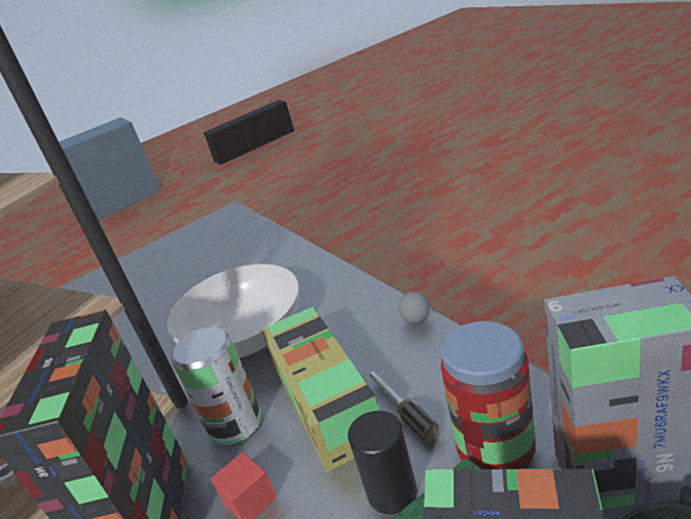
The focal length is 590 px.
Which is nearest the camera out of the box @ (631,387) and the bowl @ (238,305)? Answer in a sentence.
The box is nearer.
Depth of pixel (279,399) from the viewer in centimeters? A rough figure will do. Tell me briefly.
70 centimetres from the camera.
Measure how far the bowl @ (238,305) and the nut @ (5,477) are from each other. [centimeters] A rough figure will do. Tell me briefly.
Somewhere around 36 centimetres.
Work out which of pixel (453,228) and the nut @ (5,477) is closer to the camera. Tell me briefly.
the nut @ (5,477)
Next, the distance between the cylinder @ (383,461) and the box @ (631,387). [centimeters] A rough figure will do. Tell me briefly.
Around 20 centimetres.
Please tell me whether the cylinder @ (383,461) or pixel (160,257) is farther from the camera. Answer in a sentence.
Pixel (160,257) is further.
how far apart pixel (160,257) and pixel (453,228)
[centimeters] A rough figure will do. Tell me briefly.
Roughly 162 centimetres.
